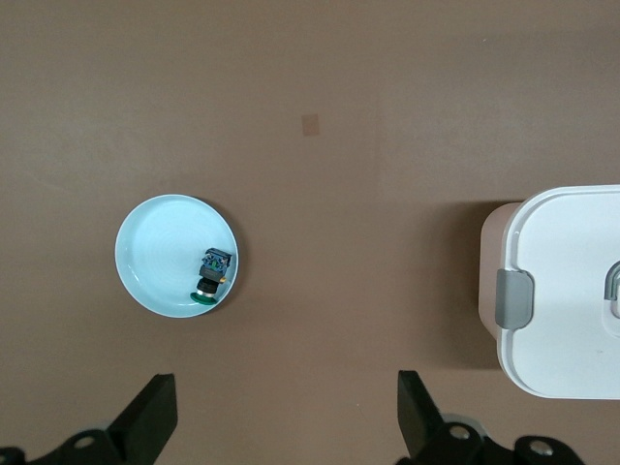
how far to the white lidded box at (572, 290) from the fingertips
about 373 millimetres
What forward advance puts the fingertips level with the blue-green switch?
about 376 millimetres
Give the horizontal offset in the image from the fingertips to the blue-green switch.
left 136 millimetres
